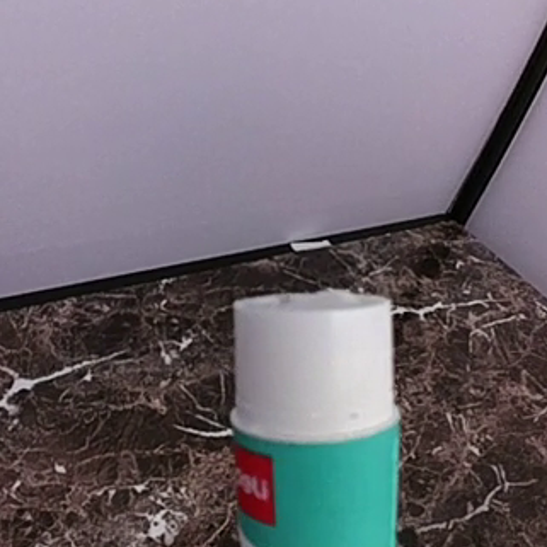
Euclidean the glue stick near 314,418–the small white cap near 314,353: 0.3 inches
camera range to the glue stick: 2.7 inches
the small white cap near 314,353 camera depth: 2.7 inches
breadth of the small white cap near 314,353: 0.8 inches
